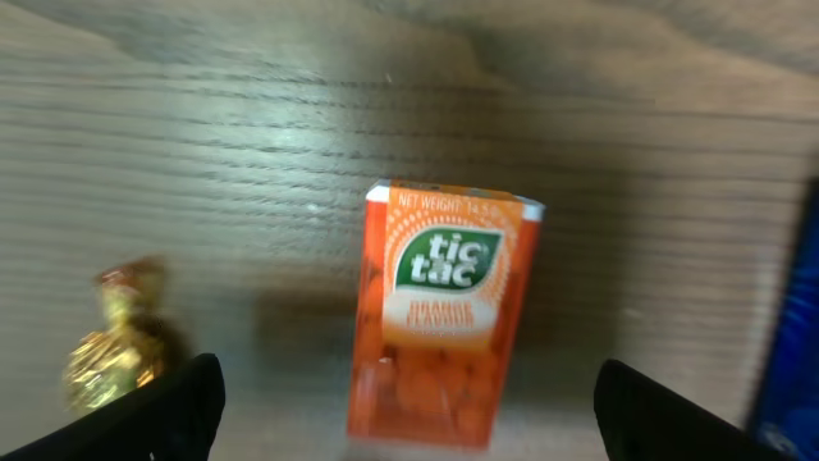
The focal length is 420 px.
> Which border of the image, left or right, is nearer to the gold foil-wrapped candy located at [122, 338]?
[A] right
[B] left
B
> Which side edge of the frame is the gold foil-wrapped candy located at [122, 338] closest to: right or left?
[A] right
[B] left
B
